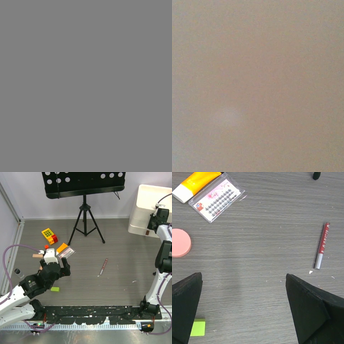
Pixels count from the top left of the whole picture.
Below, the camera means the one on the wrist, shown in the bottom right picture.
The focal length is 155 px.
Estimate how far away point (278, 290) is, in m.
0.35
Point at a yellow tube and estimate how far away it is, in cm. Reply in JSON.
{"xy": [196, 181], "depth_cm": 32.7}
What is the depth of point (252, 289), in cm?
33.2
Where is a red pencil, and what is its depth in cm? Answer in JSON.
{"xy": [322, 245], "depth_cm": 38.4}
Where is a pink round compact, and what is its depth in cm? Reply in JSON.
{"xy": [175, 242], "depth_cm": 29.7}
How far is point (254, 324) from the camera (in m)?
0.32
